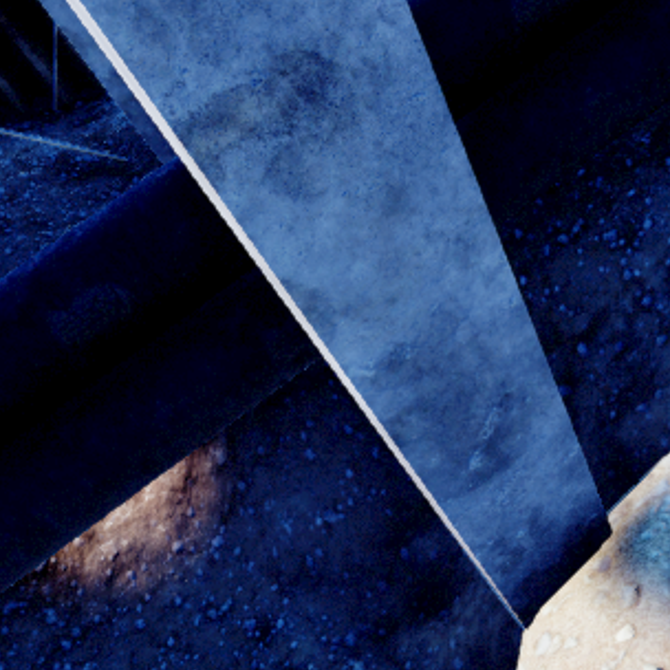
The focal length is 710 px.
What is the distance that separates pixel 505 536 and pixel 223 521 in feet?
11.5

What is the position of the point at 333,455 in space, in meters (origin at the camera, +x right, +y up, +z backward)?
(0.01, -0.97, -5.53)

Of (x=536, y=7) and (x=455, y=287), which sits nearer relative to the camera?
(x=455, y=287)

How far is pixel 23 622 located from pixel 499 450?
16.7 ft

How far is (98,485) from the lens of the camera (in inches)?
170

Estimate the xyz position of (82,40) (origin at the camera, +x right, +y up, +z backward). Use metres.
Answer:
(-1.84, 2.15, -6.16)

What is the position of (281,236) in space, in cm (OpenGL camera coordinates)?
(-12, 23, -187)

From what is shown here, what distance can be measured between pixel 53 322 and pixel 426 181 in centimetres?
289

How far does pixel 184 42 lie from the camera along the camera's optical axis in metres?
1.62

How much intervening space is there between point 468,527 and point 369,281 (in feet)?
3.87

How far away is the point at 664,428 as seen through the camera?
436cm

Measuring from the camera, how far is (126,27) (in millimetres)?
1577

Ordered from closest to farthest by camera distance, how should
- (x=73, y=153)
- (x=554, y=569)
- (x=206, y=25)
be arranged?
(x=206, y=25), (x=554, y=569), (x=73, y=153)

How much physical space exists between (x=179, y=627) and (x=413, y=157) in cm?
480

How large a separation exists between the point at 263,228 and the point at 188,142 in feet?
0.84

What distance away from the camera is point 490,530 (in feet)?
8.90

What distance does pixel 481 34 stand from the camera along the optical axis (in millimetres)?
4399

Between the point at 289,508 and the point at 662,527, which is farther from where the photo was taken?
the point at 289,508

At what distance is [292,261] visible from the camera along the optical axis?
1.91 metres

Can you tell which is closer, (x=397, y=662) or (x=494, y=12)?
(x=494, y=12)

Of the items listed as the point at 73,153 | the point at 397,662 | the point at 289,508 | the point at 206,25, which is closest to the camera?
the point at 206,25

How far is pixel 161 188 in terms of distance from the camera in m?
4.31

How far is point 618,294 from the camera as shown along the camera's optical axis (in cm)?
486
